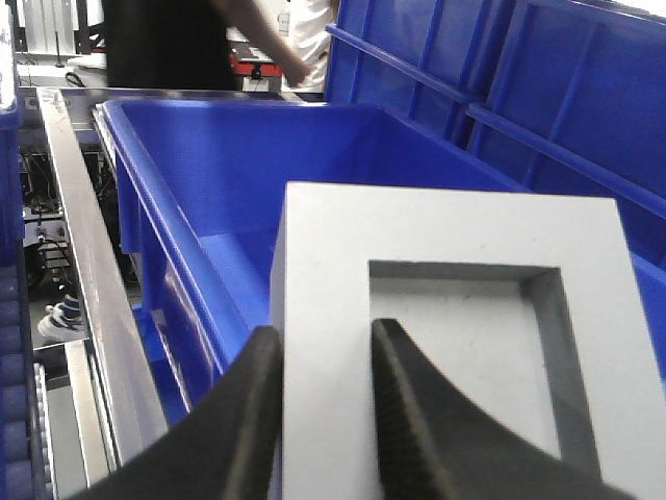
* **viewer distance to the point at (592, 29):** 58 cm
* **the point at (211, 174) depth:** 59 cm
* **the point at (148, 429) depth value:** 32 cm
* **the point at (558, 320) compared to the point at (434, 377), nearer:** The point at (434, 377)
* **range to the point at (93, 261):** 45 cm
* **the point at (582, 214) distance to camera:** 14 cm
